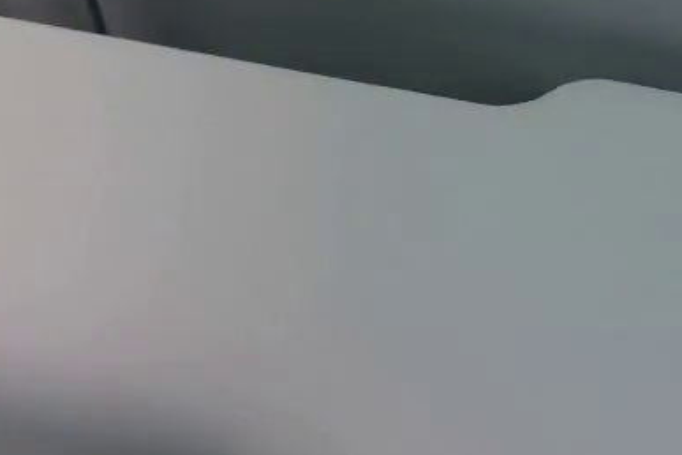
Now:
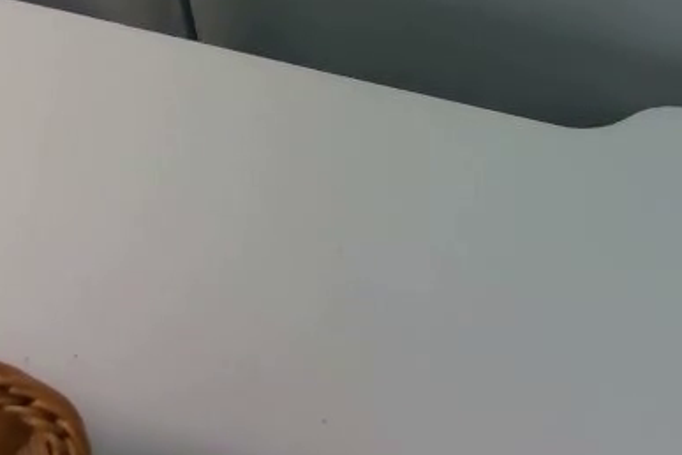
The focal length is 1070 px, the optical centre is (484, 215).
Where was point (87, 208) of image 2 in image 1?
out of view
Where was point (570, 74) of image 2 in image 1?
[490, 52]
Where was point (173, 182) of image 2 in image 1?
[79, 183]
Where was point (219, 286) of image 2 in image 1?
[132, 288]
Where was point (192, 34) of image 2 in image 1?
[99, 25]
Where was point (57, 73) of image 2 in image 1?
out of view
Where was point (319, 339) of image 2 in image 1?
[239, 337]
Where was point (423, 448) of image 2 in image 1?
[351, 442]
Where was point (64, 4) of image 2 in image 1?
out of view
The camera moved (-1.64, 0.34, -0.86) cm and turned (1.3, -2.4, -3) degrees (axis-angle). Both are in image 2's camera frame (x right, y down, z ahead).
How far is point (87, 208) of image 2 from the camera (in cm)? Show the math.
In image 1: out of view, so can't triangulate
Depth by eye ≈ 50.0 cm
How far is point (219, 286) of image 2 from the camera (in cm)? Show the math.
In image 1: (132, 288)
Lens distortion: small
Without the rotation = (132, 288) rotated by (-1.3, 2.4, 3) degrees = (177, 294)
Parallax in x = 177 − 219 = -42 px
Pixels from centre = 177 − 484 = -307 px
Depth = (focal length × move right − pixels from centre × move ahead) / parallax = (1070 × (-1.64) − (-307) × (-0.86)) / (-42) = (-1754.8 − 264.02) / (-42) = -2018.82 / (-42) = 48.1 cm
